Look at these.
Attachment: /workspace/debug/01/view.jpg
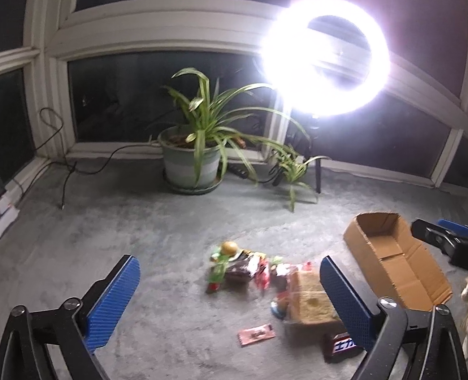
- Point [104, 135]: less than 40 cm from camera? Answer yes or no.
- No
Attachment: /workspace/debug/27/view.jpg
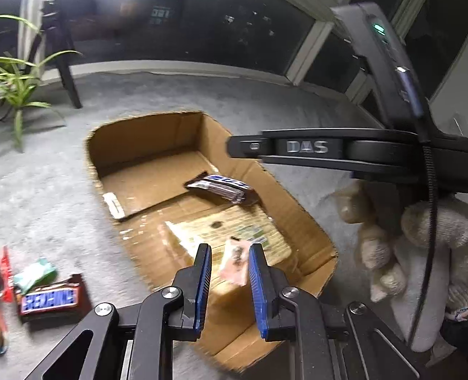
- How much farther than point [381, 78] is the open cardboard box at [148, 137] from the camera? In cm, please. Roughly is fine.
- About 18 cm
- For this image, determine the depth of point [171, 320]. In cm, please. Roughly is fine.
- About 7 cm
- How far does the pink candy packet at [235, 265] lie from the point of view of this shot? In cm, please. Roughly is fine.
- About 17 cm
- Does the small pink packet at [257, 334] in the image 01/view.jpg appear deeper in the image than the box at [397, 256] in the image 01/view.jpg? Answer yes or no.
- No
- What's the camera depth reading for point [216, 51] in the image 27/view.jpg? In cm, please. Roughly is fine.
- About 56 cm
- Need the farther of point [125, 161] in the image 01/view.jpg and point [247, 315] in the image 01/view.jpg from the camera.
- Point [125, 161] in the image 01/view.jpg
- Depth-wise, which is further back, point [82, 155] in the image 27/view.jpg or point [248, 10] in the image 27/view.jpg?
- Point [248, 10] in the image 27/view.jpg
